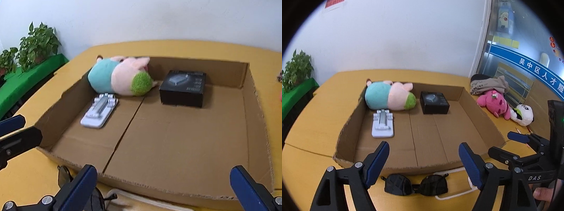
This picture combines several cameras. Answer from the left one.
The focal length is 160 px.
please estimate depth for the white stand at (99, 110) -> ~37 centimeters.
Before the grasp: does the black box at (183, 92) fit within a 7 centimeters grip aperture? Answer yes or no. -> No.
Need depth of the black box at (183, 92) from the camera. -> ~35 centimeters.
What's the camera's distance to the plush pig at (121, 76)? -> ~37 centimeters.
